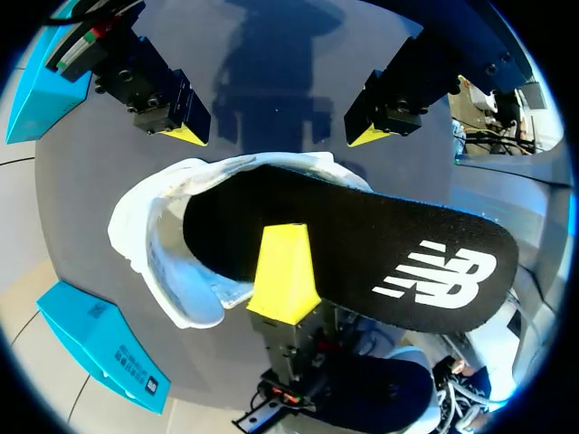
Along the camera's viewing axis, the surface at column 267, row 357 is 29.3 centimeters out.
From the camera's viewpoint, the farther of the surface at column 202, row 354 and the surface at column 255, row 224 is the surface at column 202, row 354.
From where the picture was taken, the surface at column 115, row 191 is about 20.3 centimeters away.
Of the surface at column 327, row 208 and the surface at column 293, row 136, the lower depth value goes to the surface at column 327, row 208.
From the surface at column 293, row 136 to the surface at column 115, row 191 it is 26.0 centimeters.
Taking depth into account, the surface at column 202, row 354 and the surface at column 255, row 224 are 37.0 centimeters apart.
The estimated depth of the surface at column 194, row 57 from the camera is 16.7 centimeters.
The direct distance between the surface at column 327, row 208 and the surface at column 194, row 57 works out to 24.9 centimeters.
